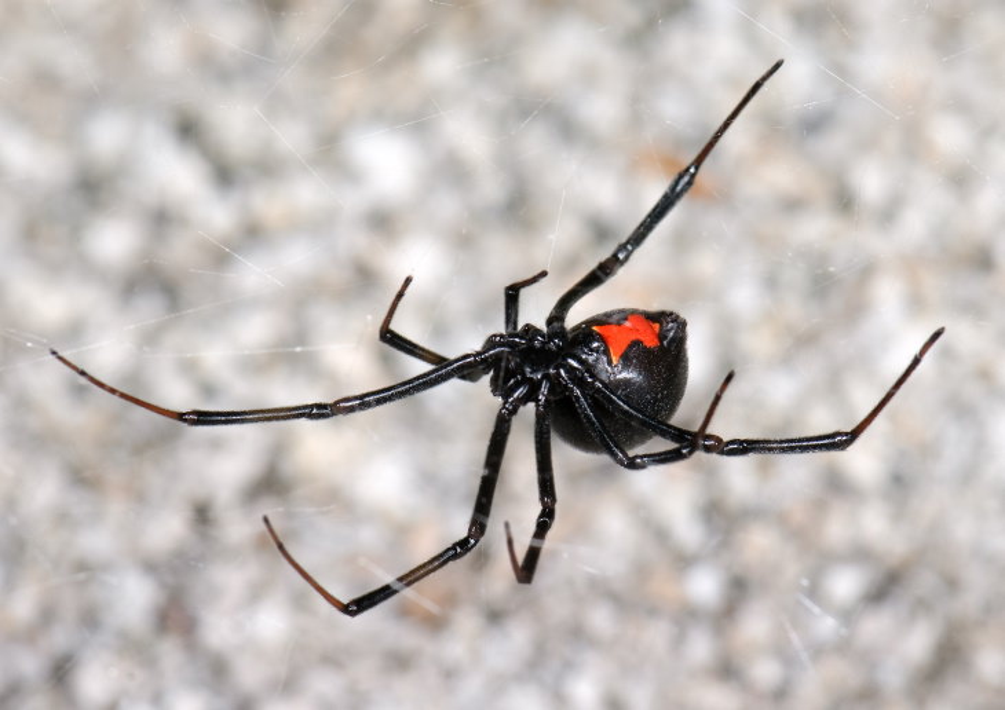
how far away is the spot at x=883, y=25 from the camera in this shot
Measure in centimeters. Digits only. 7.8
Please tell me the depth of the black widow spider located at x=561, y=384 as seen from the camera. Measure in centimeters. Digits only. 6.3
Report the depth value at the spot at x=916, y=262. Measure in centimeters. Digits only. 7.9
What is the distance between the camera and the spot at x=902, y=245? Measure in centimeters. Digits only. 7.9
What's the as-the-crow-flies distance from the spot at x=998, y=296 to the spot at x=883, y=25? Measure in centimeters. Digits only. 1.8
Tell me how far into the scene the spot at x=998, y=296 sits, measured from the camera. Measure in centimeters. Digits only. 7.9
